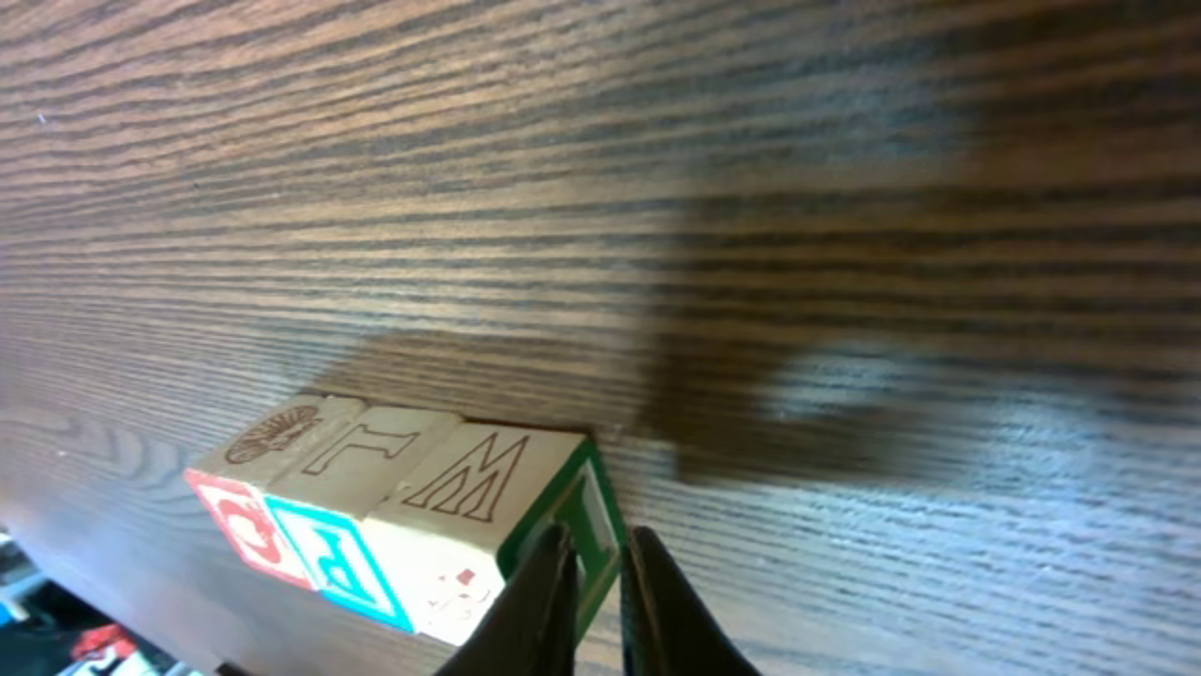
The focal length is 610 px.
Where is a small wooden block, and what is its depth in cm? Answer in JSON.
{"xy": [231, 476], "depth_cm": 12.2}
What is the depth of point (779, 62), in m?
0.065
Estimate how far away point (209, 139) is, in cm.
11.9
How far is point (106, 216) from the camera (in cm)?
15.7
